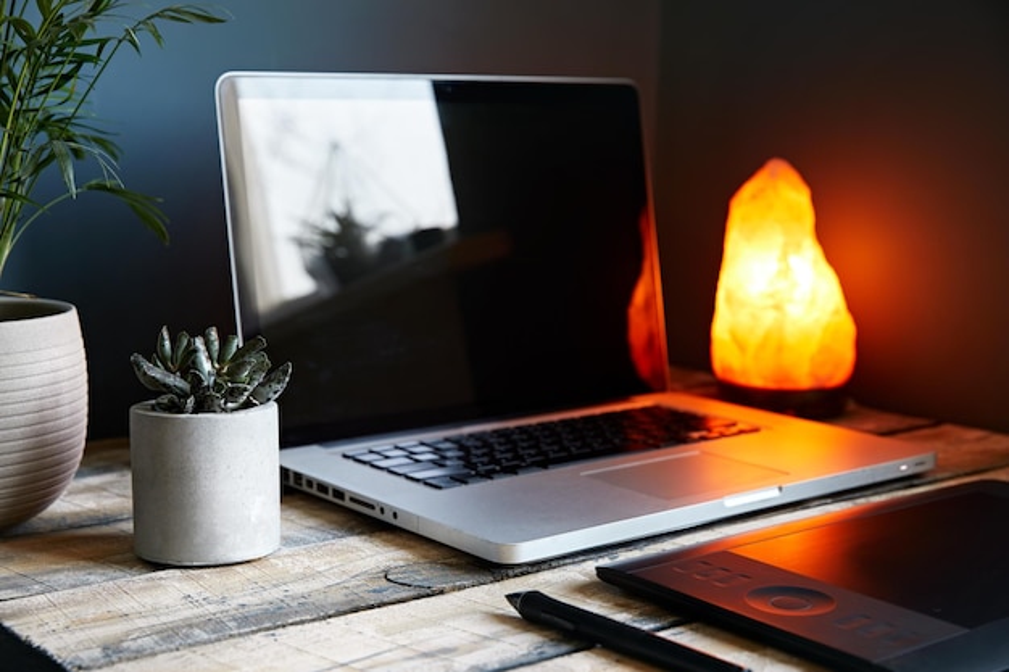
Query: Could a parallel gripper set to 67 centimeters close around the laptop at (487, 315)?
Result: Yes
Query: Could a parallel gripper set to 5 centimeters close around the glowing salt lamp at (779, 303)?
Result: No
